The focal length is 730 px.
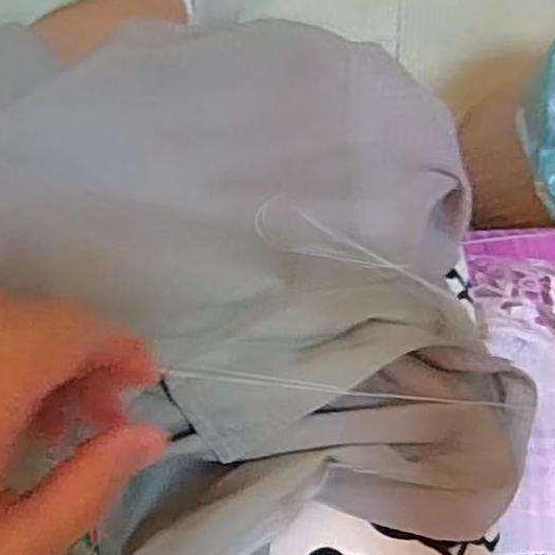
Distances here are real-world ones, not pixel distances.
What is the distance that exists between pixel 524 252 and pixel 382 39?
1.392ft

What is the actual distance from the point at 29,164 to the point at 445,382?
0.214 metres

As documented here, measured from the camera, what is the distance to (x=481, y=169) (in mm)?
972

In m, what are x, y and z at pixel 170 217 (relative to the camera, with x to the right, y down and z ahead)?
(-0.049, -0.026, 0.335)

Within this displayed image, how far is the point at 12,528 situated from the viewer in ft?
0.584

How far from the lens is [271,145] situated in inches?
13.87

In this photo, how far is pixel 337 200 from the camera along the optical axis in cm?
34.4

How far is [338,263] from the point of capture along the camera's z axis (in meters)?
0.339

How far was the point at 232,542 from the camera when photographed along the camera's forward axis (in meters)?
0.325

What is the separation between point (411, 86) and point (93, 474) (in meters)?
0.240

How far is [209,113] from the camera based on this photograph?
354mm

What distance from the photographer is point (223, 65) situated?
0.361m

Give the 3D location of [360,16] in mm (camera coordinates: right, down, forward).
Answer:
(96, -307, 920)

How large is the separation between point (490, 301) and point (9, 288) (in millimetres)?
331

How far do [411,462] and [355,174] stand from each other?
0.135 metres

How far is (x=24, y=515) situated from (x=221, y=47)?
9.96 inches

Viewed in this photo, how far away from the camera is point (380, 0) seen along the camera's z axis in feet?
3.092

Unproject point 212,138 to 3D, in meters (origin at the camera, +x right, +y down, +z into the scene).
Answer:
(-0.031, -0.064, 0.351)
